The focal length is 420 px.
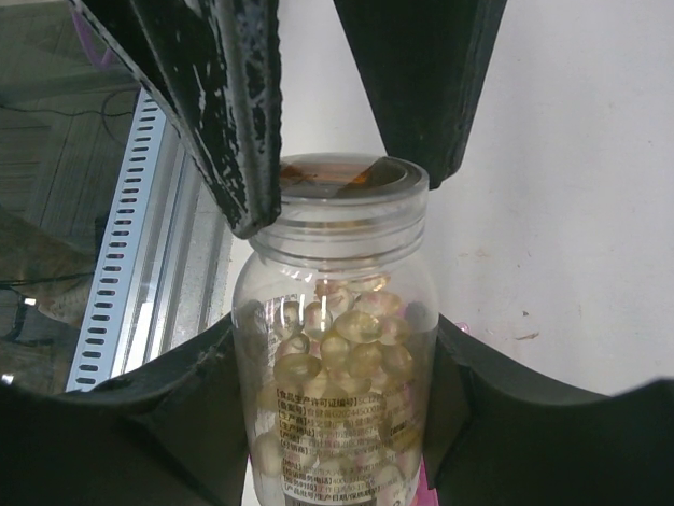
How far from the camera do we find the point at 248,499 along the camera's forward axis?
291 mm

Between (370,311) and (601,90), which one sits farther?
(601,90)

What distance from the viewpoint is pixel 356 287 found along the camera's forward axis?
0.082m

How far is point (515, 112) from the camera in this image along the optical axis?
345mm

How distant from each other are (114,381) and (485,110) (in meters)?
0.350

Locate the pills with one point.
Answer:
(337,356)

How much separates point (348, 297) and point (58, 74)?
1506 millimetres

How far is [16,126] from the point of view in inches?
56.23

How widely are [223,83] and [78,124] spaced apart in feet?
4.951

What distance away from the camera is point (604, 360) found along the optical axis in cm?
27.8

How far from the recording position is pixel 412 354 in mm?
92

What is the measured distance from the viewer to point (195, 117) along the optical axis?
0.241 feet

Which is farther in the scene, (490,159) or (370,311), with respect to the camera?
(490,159)

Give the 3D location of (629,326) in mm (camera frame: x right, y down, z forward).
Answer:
(200, 50, 281)

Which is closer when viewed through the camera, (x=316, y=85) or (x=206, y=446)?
(x=206, y=446)

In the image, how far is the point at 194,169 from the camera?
38.9 cm

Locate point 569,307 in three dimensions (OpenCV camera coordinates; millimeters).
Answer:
(164, 38, 292)

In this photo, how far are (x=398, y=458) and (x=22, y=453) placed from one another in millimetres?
82

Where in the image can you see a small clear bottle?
(339, 266)
